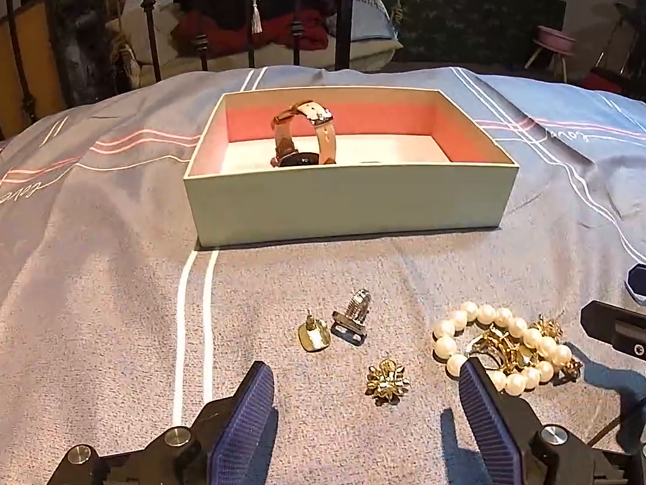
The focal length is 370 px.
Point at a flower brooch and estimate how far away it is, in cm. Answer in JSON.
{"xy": [387, 381], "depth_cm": 14.6}
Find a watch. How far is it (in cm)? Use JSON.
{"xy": [303, 140], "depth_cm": 30.7}
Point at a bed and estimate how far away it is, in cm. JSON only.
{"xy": [72, 286], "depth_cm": 16.3}
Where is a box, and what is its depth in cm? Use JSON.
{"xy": [351, 200], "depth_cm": 20.0}
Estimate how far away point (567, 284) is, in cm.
19.2
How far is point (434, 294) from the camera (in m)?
0.184
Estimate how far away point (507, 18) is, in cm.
217.0
